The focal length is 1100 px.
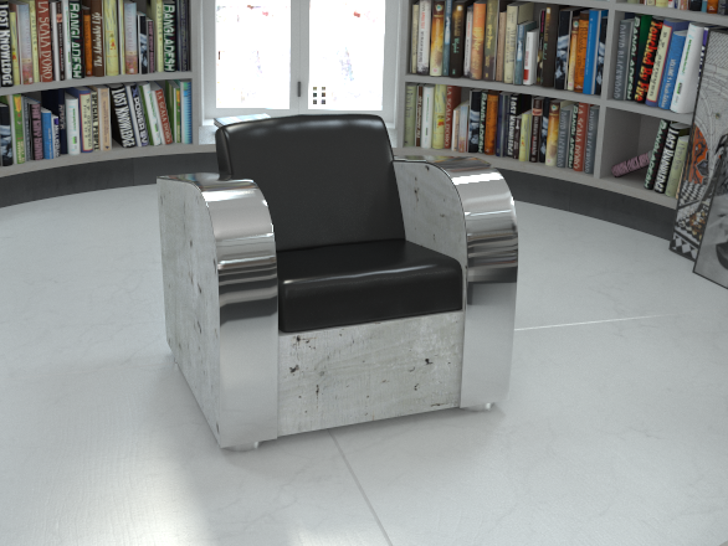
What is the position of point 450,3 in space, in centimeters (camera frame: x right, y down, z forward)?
(38, -117, 473)

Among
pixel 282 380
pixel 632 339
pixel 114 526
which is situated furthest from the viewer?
pixel 632 339

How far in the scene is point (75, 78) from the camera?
4627mm

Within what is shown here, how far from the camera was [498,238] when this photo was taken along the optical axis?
9.55 ft

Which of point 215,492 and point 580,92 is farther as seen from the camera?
point 580,92

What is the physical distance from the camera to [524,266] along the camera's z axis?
13.6ft

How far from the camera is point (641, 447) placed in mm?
2958

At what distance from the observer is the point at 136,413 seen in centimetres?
301

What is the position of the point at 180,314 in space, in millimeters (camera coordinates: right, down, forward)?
(-517, 117, 3103)

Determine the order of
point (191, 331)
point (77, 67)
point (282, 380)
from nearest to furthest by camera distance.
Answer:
point (282, 380) → point (191, 331) → point (77, 67)

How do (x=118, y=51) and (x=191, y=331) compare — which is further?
(x=118, y=51)

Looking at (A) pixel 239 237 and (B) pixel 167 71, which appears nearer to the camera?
(A) pixel 239 237

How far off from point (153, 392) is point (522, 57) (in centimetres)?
236

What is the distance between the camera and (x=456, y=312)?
2.94 m

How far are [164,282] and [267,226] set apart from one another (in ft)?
2.35

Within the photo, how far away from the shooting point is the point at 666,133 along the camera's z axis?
14.3ft

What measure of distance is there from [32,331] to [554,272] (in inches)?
73.3

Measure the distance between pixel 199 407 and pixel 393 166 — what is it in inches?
35.3

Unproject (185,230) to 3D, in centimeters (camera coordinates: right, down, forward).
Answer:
(-48, -11, 293)

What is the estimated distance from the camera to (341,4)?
98.9 ft

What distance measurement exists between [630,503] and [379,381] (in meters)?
0.68

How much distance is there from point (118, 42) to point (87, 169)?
22.6 inches

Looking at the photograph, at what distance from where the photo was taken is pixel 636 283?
4.02 m
